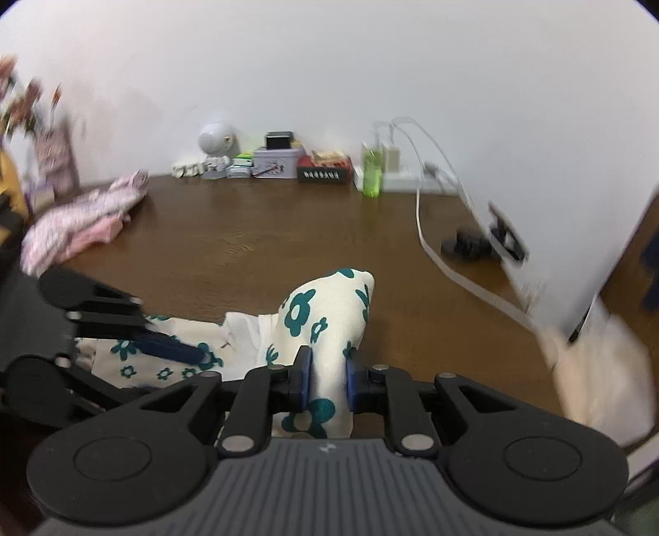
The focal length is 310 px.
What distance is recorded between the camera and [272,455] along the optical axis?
0.175 feet

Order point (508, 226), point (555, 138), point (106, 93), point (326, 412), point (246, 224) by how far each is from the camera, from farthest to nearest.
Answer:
point (106, 93) → point (555, 138) → point (246, 224) → point (508, 226) → point (326, 412)

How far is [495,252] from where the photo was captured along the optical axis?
38.6cm

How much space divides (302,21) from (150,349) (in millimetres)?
672

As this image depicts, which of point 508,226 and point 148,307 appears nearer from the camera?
point 148,307

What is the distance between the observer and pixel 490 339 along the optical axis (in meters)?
0.282

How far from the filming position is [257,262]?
0.383m

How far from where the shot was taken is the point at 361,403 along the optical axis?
94 mm

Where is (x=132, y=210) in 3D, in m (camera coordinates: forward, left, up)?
(0.536, 0.414, 0.143)

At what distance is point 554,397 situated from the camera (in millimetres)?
219

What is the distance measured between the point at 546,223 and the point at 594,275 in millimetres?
296

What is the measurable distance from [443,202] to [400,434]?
1.837ft

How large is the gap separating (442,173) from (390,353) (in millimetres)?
447

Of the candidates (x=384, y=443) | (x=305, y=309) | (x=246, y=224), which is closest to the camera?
(x=384, y=443)

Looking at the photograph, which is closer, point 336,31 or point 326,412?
point 326,412

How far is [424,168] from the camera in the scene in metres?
0.588

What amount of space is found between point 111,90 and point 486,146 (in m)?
1.019

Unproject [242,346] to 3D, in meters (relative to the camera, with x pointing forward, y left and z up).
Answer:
(0.250, 0.075, -0.057)

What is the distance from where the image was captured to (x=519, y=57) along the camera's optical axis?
445 mm

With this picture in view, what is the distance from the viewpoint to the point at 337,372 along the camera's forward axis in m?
0.132

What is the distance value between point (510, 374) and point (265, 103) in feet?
2.273

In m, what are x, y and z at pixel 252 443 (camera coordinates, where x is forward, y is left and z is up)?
(0.056, 0.016, -0.034)

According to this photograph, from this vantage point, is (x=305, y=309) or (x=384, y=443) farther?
(x=305, y=309)
